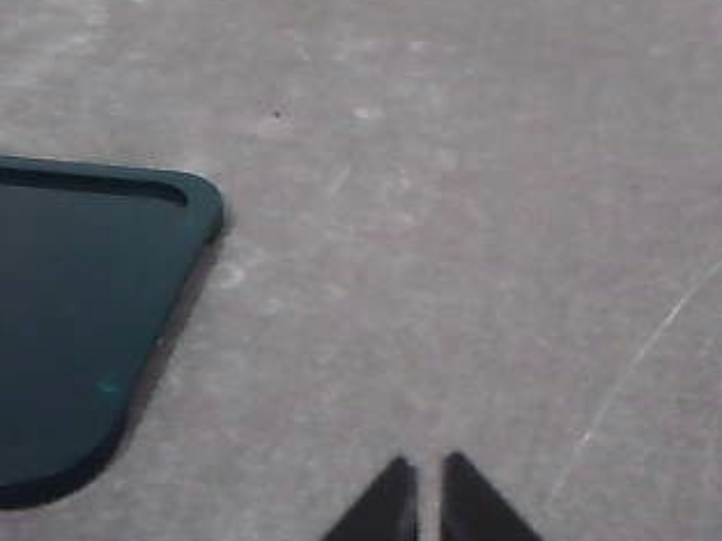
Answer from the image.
Depth reading at the spot at pixel (175, 314)?
A) 35 mm B) 339 mm C) 159 mm D) 74 mm
Answer: B
Taking depth into account, what's the distance between the spot at pixel (626, 383) and the spot at pixel (688, 311)?
A) 49 mm B) 89 mm
Answer: A
Who is nearer to the camera, the spot at pixel (79, 56) or the spot at pixel (562, 371)?
A) the spot at pixel (562, 371) B) the spot at pixel (79, 56)
Answer: A
